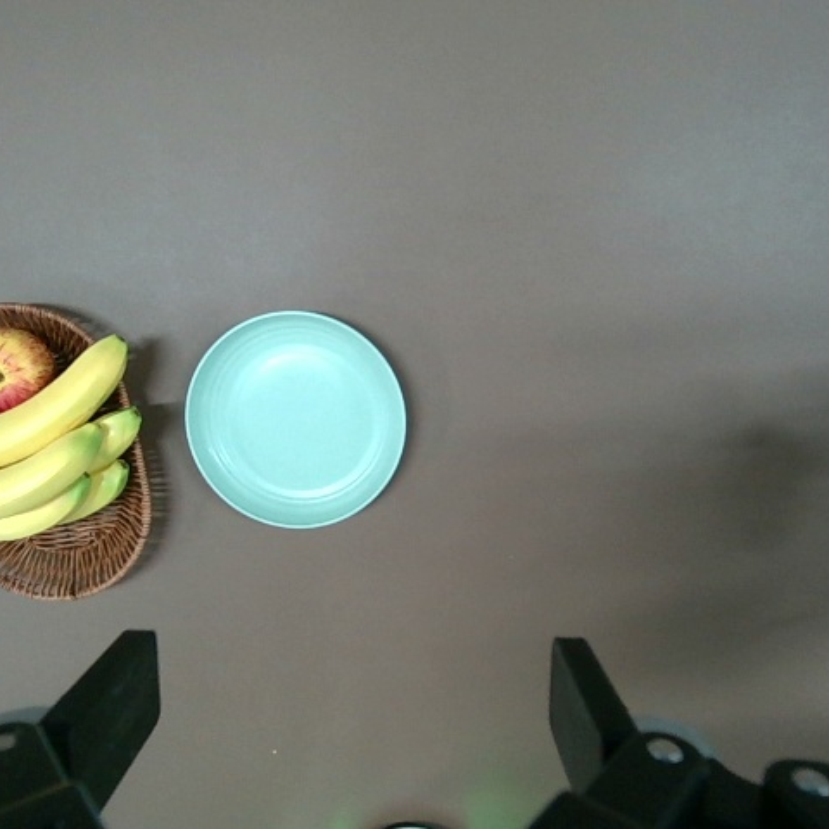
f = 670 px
### Across, is the plate located at column 297, row 420 bigger than 30 cm? Return a boolean.
false

### How far is the plate located at column 297, row 420 from where the picture was taken? Reply in plain English.
62.0 cm, roughly.

